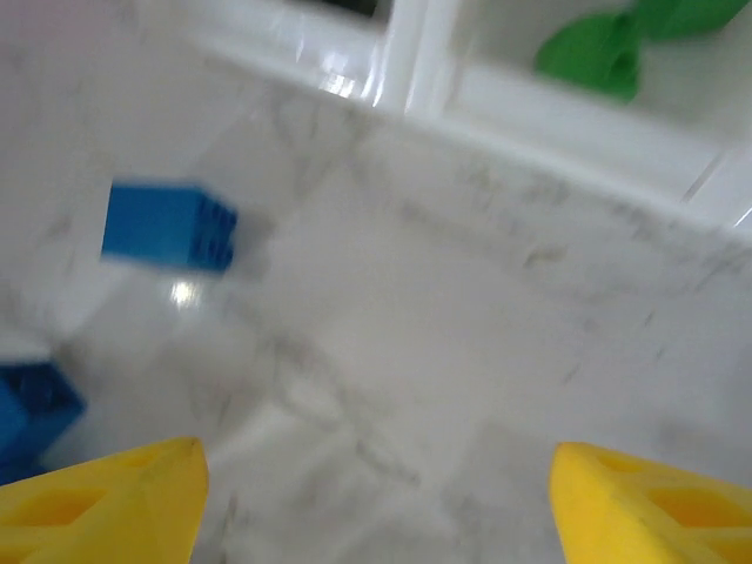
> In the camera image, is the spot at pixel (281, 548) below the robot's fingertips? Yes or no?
Yes.
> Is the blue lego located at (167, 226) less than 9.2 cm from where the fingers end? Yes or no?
No.
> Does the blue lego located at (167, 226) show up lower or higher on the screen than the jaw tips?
Higher.
